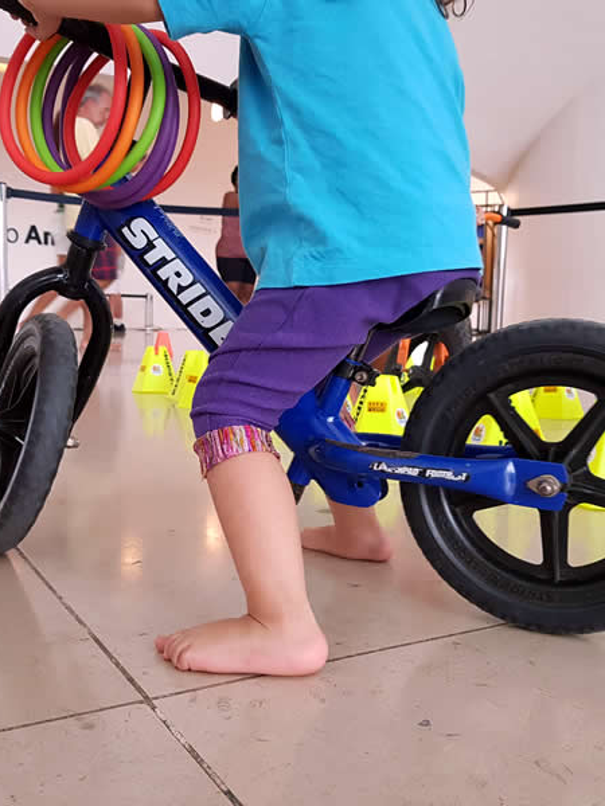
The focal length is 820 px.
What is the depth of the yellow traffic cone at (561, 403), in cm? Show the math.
Edge pixels: (533, 403), (582, 404)
Real size ≈ 18.4 cm
Size in pixels = √((582 − 533)² + (404 − 403)²) = 49 px
Distance from the camera = focal length × real size / size in pixels = 820 × 18.4 / 49 = 307.9 cm
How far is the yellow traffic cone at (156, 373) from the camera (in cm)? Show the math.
Edge pixels: (152, 345), (152, 395)
Real size ≈ 22.0 cm
Size in pixels = 395 − 345 = 50 px
Distance from the camera = focal length × real size / size in pixels = 820 × 22.0 / 50 = 360.8 cm
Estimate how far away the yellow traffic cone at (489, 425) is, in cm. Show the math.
Edge pixels: (468, 442), (540, 425)
Real size ≈ 22.4 cm
Size in pixels = √((540 − 468)² + (442 − 425)²) = 74 px
Distance from the camera = focal length × real size / size in pixels = 820 × 22.4 / 74 = 248.2 cm
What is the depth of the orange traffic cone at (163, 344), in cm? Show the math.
Edge pixels: (165, 330), (172, 360)
Real size ≈ 14.9 cm
Size in pixels = √((172 − 165)² + (360 − 330)²) = 31 px
Distance from the camera = focal length × real size / size in pixels = 820 × 14.9 / 31 = 394.1 cm
